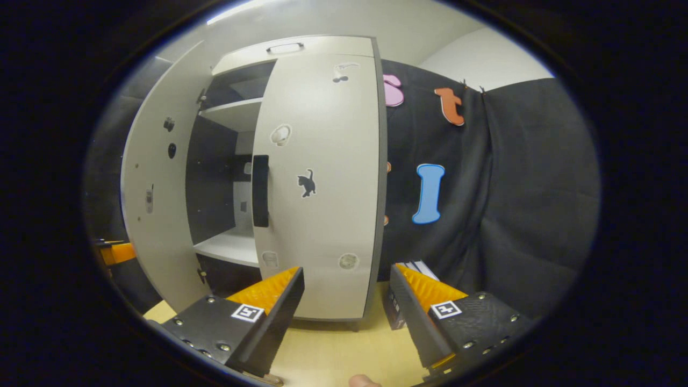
depth of pixel x=242, y=224
a: 0.274 metres
b: 0.613 metres
c: 0.410 metres
d: 0.917 metres
-> b: 0.613 metres
How far from the camera would you say pixel x=463, y=244 is?
a: 0.795 metres
b: 1.597 metres
-> a: 0.795 metres
what is distance of the cabinet shelf located at x=228, y=247 to the camera
a: 0.793 metres
b: 0.416 metres
-> b: 0.416 metres
Which one is closer up, pixel x=266, y=95 or pixel x=474, y=275?
a: pixel x=266, y=95
b: pixel x=474, y=275
-> a: pixel x=266, y=95
between pixel x=448, y=288 and pixel x=286, y=101 which is further from camera
a: pixel x=448, y=288
b: pixel x=286, y=101
-> b: pixel x=286, y=101
Report the point-to-point distance between pixel x=242, y=224 and the cabinet shelf located at x=228, y=247.
a: 0.307 metres
b: 0.213 metres
-> b: 0.213 metres
Camera-to-pixel x=415, y=157 range?
a: 1.701 metres
b: 2.619 metres
c: 0.717 metres
d: 1.104 metres
-> c: 0.717 metres
